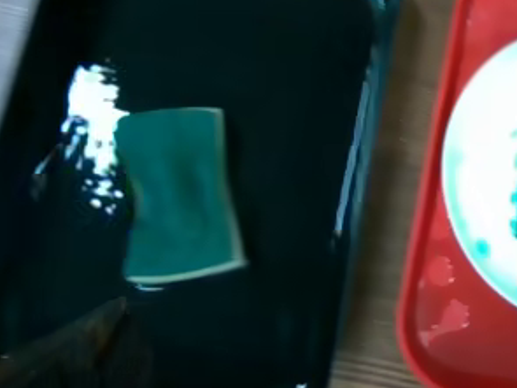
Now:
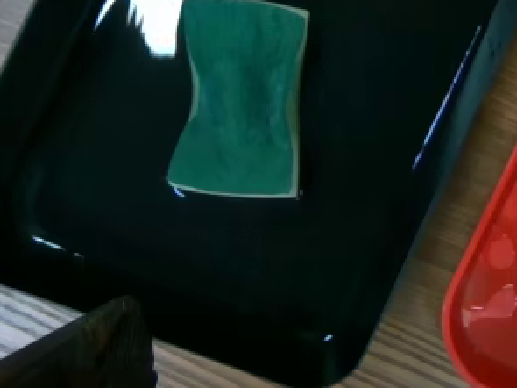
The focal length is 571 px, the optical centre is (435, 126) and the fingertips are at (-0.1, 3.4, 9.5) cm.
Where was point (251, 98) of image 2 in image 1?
[184, 187]
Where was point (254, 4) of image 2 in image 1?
[173, 111]
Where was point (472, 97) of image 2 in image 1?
[369, 143]
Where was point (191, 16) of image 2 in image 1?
[123, 133]
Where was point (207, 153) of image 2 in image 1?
[155, 243]
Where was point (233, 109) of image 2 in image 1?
[171, 199]
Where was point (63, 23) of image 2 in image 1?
[16, 169]
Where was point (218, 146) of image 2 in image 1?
[163, 234]
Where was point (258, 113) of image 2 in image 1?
[192, 197]
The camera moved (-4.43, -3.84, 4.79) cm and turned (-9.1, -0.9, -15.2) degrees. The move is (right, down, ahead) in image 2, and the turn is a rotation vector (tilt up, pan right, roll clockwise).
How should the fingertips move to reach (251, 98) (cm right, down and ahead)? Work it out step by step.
Same point in image 1: (184, 187)
Lens distortion: small
Corrected for the turn = (184, 187) rotated by (9.1, 0.9, 15.2) degrees = (198, 30)
Shift in y = 30 - 98 = -68 px
Pixels from centre = 30 - 126 = -96 px
Depth = (focal length · move down - pixels from centre · move ahead) / shift = (571 · (-3.84) - (-96) · 4.79) / (-68) = (-2192.64 - (-459.84)) / (-68) = -1732.8 / (-68) = 25.5 cm
Right of the camera = (x - centre x) · depth / focal length = (251 - 435) · 25.5 / 571 = -8.2 cm
Down from the camera = (y - centre y) · depth / focal length = (98 - 126) · 25.5 / 571 = -1.3 cm
Offset = (right, down, depth) - fingertips = (-8.2, -1.3, 25.5) - (-0.1, 3.4, 9.5) = (-8.1, -4.7, 16.0) cm
Between the fingers? no
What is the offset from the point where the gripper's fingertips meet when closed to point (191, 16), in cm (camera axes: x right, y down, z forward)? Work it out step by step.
Same point in image 1: (123, 133)
Lens distortion: small
Corrected for the turn = (123, 133) rotated by (9.1, 0.9, 15.2) degrees = (149, -40)
Shift in y = -40 - 16 = -56 px
Pixels from centre = -40 - 126 = -166 px
Depth = (focal length · move down - pixels from centre · move ahead) / shift = (571 · (-3.84) - (-166) · 4.79) / (-56) = (-2192.64 - (-795.14)) / (-56) = -1397.5 / (-56) = 25.0 cm
Right of the camera = (x - centre x) · depth / focal length = (191 - 435) · 25.0 / 571 = -10.7 cm
Down from the camera = (y - centre y) · depth / focal length = (16 - 126) · 25.0 / 571 = -4.8 cm
Offset = (right, down, depth) - fingertips = (-10.7, -4.8, 25.0) - (-0.1, 3.4, 9.5) = (-10.6, -8.2, 15.5) cm
Between the fingers? no
